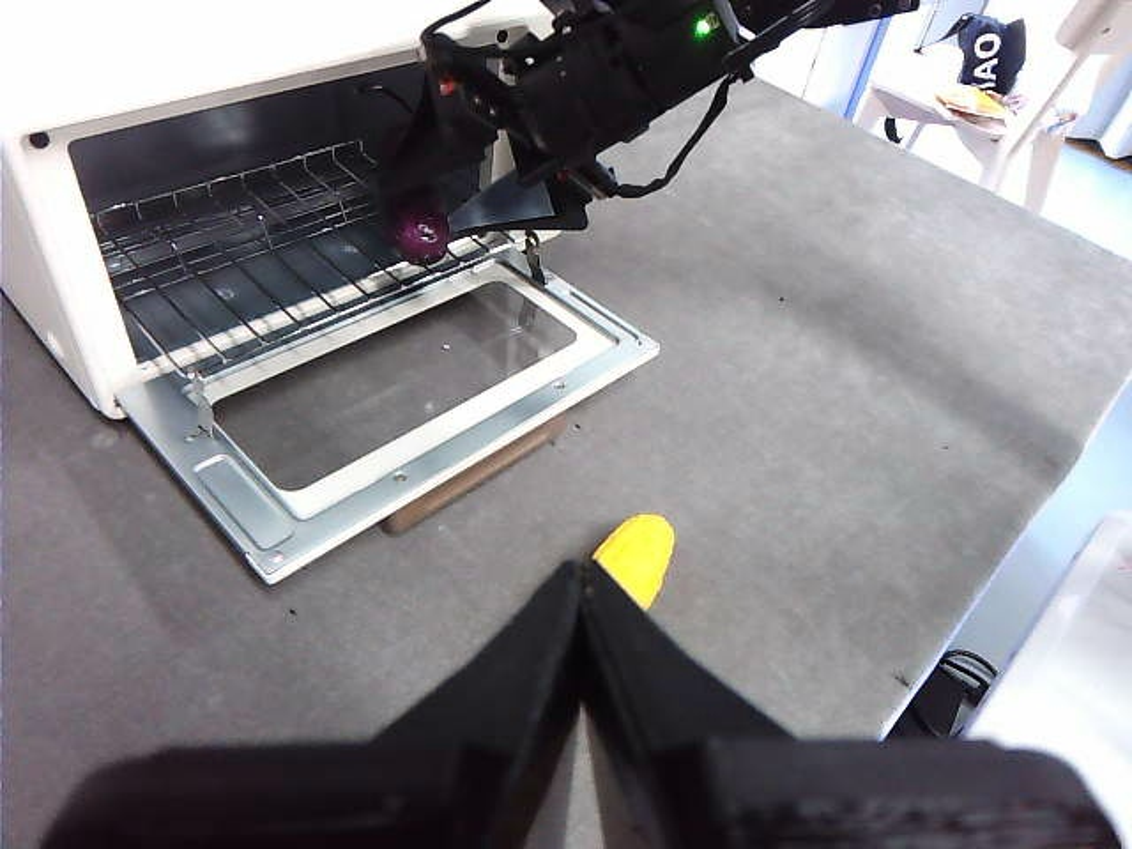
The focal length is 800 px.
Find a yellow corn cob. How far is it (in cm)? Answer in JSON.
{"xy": [637, 550], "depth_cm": 42.8}
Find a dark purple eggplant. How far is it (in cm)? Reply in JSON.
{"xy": [421, 225], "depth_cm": 50.9}
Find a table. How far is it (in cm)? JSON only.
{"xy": [833, 388], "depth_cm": 61.0}
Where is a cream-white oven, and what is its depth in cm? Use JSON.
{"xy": [52, 229], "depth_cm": 37.0}
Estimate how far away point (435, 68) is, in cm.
42.9
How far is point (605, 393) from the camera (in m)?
0.569
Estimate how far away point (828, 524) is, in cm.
51.4
